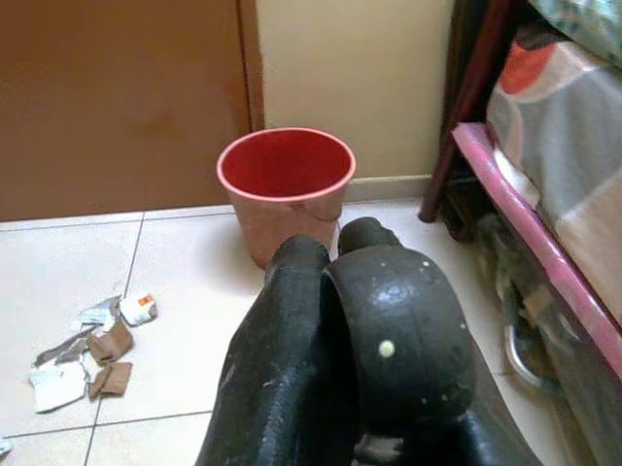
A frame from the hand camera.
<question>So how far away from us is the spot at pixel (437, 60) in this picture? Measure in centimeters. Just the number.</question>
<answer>89.5</answer>
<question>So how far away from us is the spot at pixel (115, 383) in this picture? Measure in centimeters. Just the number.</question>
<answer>76.8</answer>
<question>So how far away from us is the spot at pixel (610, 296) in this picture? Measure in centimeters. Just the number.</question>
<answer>52.1</answer>
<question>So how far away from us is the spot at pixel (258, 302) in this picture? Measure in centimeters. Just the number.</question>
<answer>7.7</answer>
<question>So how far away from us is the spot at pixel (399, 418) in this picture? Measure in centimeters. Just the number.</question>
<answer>7.1</answer>
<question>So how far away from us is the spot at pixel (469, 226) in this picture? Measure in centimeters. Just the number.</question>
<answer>97.5</answer>
